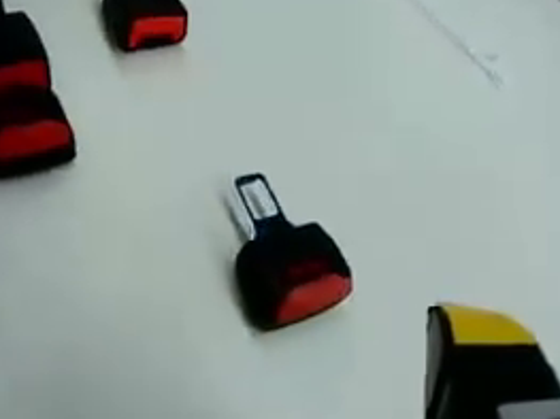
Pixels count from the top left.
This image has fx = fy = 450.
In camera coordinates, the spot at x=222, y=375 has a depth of 8in.
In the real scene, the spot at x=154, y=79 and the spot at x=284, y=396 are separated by 9in, point to point.
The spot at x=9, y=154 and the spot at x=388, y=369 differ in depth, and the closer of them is the spot at x=9, y=154.
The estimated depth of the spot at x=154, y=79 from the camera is 11in.
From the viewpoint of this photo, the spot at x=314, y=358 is 9in away.
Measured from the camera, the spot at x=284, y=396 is 8in away.
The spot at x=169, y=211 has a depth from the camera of 10in.
